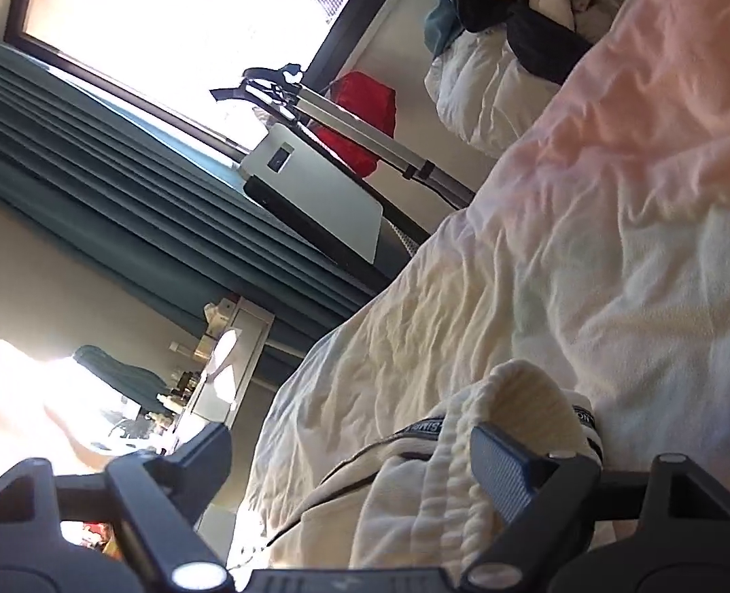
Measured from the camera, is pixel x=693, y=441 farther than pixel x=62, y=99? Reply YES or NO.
NO
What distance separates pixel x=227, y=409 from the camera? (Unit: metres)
1.65
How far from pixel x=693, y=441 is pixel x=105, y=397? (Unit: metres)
1.98
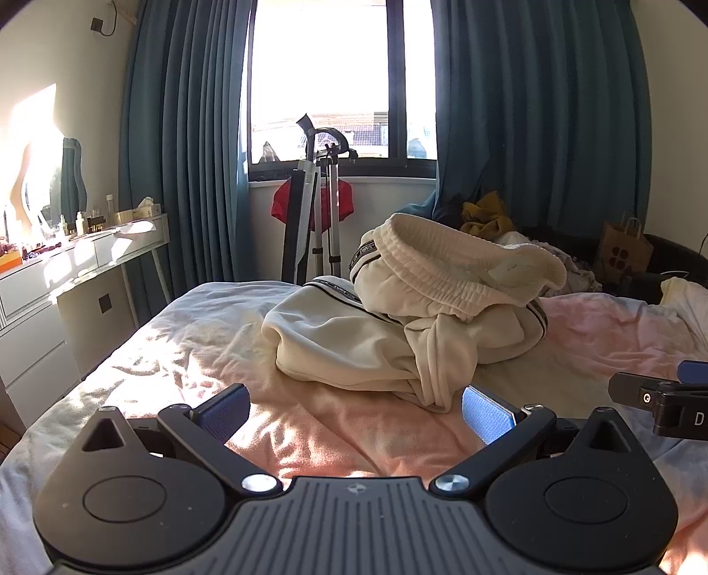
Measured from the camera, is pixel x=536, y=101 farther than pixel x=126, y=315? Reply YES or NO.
NO
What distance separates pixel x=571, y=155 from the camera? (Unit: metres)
1.32
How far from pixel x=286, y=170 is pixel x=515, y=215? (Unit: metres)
1.19
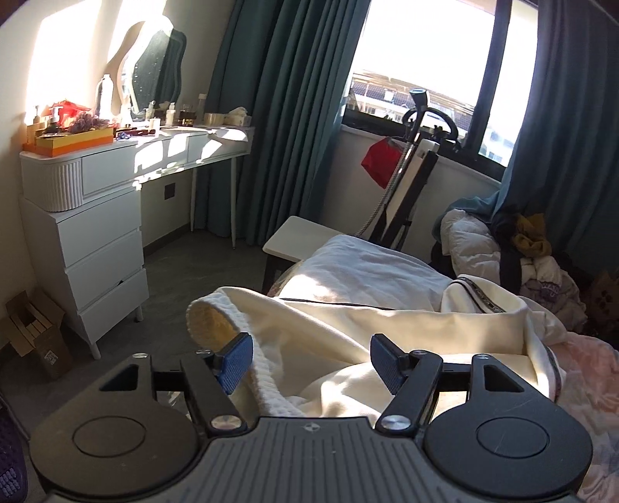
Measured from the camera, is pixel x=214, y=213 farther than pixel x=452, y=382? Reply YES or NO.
YES
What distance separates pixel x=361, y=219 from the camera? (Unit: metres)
1.68
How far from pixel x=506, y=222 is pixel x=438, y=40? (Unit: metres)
1.15
